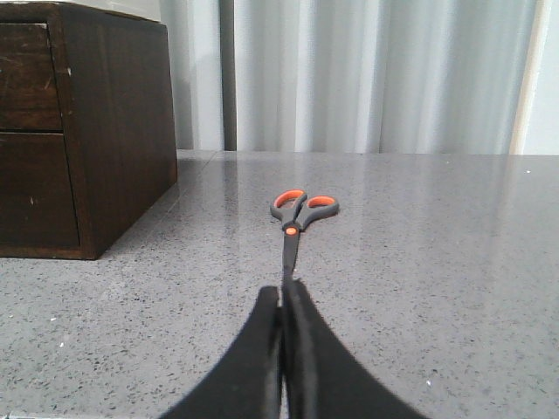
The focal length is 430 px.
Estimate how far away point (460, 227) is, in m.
0.47
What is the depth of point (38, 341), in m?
0.28
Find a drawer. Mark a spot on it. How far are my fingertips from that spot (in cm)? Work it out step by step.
Where the fingertips would meet: pixel (287, 317), depth ≈ 11.7 cm
Drawer: pixel (28, 86), depth ≈ 32.9 cm
Forward = object depth − fingertip depth = 32.9 − 11.7 = 21.2 cm
Right of the fingertips ≈ -19.1 cm
Down from the fingertips ≈ -11.7 cm
Total distance = √(forward² + right² + down²) = √(21.2² + (-19.1)² + (-11.7)²) = 30.8 cm
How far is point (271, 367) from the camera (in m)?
0.07
